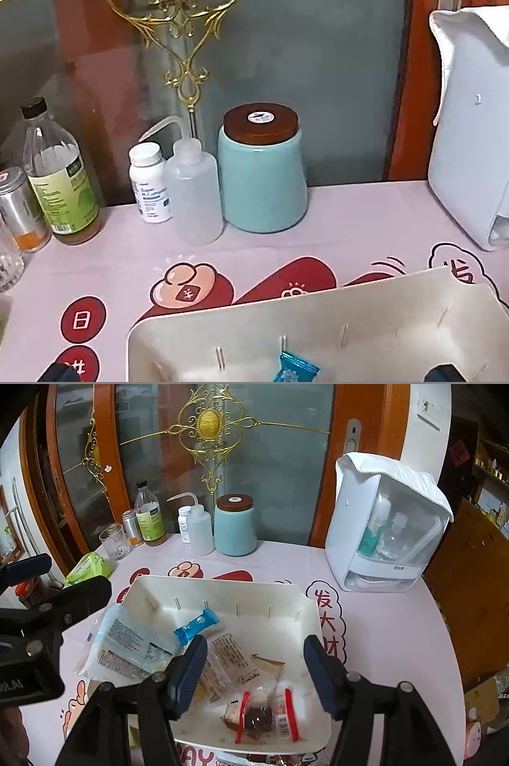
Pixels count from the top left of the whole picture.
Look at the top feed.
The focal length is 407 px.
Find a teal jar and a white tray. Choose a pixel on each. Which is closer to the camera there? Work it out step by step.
Teal jar: pixel (262, 168), depth ≈ 44.1 cm
White tray: pixel (382, 306), depth ≈ 35.2 cm
Depths: 35.2 < 44.1
Closer to the camera: white tray
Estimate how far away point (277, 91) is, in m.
0.511
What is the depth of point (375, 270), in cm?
45.5
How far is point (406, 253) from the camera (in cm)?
47.1
